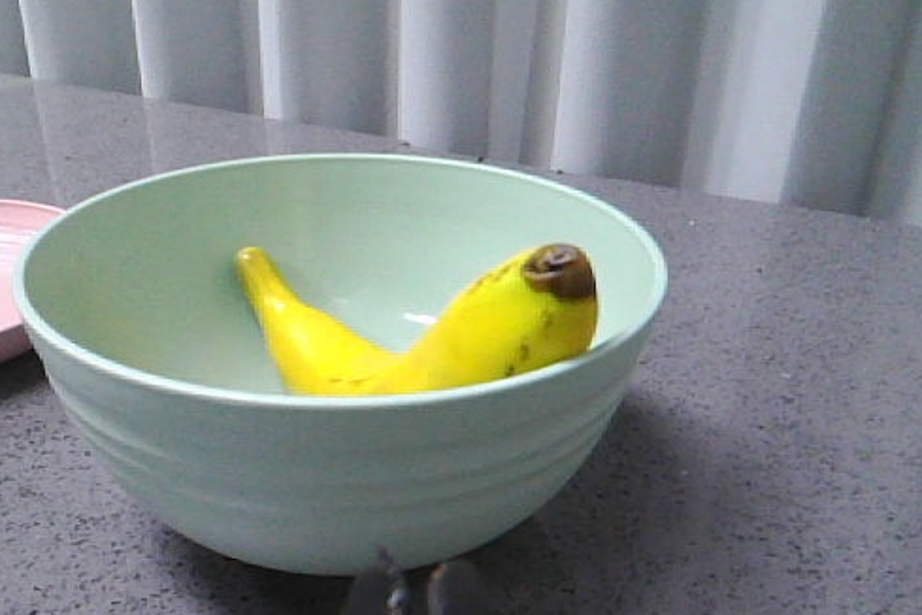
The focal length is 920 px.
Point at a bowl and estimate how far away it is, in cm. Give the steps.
Pixel: (281, 482)
Edges: (44, 365), (636, 365)
Size in the image = 636 − 44 = 592 px
True size ≈ 15.3 cm
Distance = focal length × true size ÷ size in the image = 920 × 15.3 ÷ 592 = 23.8 cm
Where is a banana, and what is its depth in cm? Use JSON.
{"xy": [525, 317], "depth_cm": 23.1}
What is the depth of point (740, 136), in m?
0.64
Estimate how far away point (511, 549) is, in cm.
30.6
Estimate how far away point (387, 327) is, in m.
0.38
